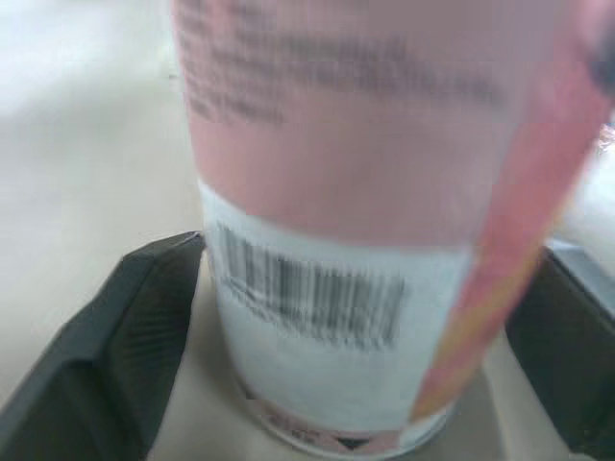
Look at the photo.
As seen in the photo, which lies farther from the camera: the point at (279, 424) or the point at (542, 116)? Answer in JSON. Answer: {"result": "point at (279, 424)"}
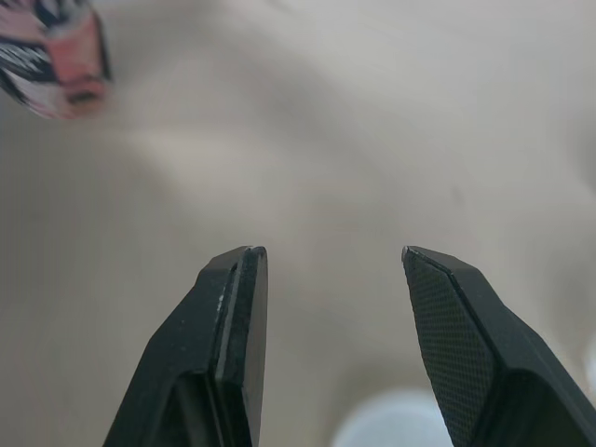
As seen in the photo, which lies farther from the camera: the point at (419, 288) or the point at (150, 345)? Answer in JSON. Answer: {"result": "point at (419, 288)"}
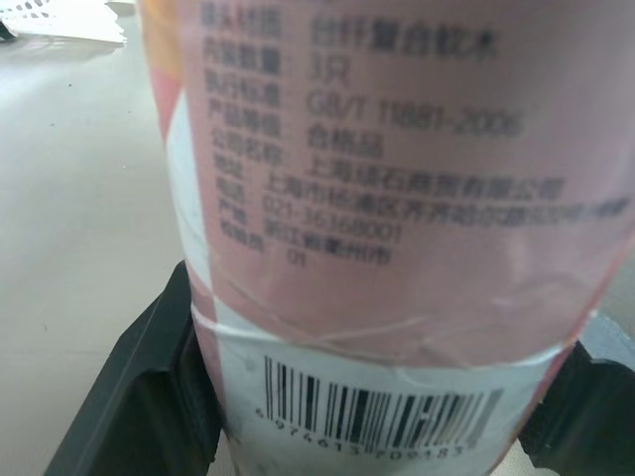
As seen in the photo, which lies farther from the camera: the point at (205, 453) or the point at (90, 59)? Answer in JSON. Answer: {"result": "point at (90, 59)"}
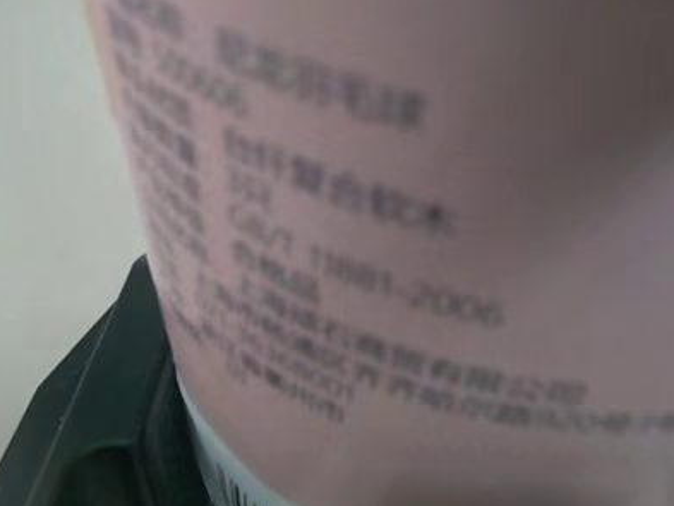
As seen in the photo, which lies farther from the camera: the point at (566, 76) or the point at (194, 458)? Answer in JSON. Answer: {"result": "point at (194, 458)"}
